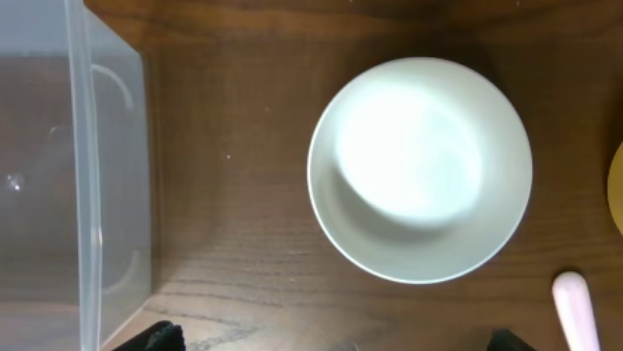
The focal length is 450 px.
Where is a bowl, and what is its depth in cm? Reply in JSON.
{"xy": [421, 151], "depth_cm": 28.4}
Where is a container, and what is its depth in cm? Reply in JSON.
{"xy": [17, 164], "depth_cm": 28.7}
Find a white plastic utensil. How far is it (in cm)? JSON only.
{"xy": [570, 284], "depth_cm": 28.4}
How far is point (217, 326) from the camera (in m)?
0.293
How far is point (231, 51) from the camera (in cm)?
28.4
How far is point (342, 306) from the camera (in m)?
0.291
